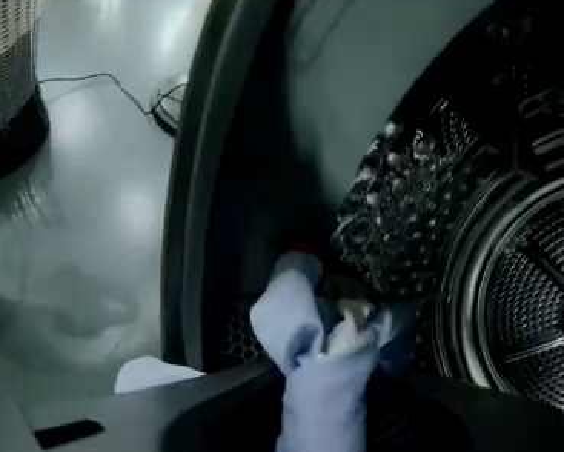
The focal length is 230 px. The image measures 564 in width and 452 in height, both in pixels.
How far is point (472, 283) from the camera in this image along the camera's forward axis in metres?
0.325

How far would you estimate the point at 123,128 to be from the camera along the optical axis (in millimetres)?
590

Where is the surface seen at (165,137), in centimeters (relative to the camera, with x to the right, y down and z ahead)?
(-33.4, -25.0, 62.7)

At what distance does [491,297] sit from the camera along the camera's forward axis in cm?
30.3

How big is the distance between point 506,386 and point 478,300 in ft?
0.553

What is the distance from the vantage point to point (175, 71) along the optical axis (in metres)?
0.804

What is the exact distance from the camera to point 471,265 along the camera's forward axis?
0.326 meters

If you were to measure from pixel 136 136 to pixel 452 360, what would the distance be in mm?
910

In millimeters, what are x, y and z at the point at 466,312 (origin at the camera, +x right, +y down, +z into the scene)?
(332, 157, 325)

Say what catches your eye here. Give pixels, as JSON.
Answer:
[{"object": "light blue cloth", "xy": [320, 398]}]

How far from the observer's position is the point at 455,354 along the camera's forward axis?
31.3 cm

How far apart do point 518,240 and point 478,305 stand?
13.8cm

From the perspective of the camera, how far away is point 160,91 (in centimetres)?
67.1

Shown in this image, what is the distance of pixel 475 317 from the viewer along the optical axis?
1.036ft
